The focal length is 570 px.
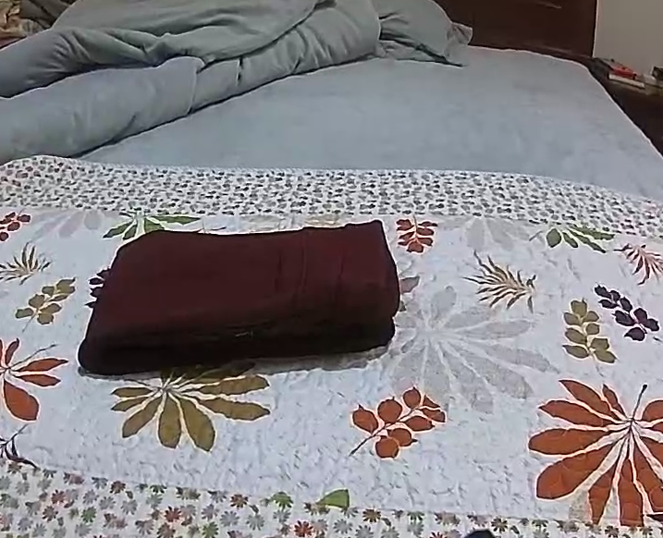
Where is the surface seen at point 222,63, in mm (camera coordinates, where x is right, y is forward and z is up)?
(-230, 1250, 483)

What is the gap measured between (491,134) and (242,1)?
2.319ft

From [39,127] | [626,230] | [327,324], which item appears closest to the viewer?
[327,324]

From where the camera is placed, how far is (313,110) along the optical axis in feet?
3.923

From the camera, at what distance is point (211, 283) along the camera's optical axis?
567 mm

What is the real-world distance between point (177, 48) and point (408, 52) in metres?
0.683

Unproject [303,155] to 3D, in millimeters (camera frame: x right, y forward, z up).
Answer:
(-44, 998, 200)

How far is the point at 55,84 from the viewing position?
1159 millimetres

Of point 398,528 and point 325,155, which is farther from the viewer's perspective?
point 325,155

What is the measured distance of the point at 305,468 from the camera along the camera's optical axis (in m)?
0.424

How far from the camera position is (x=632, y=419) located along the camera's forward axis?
0.462 metres

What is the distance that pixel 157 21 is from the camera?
1281 mm

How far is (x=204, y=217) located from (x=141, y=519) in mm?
505

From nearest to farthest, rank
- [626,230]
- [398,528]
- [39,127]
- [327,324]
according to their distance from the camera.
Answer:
[398,528]
[327,324]
[626,230]
[39,127]

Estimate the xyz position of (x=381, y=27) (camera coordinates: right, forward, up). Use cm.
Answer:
(16.5, 153.3, 69.3)

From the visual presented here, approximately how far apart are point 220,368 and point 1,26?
2.052m

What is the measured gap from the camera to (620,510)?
387mm

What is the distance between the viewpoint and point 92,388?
0.490 meters

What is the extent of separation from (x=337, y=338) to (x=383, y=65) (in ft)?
3.860

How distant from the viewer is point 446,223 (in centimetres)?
74.8

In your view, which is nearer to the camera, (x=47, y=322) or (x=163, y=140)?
(x=47, y=322)

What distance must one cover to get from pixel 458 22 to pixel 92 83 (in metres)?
1.353

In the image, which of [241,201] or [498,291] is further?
[241,201]
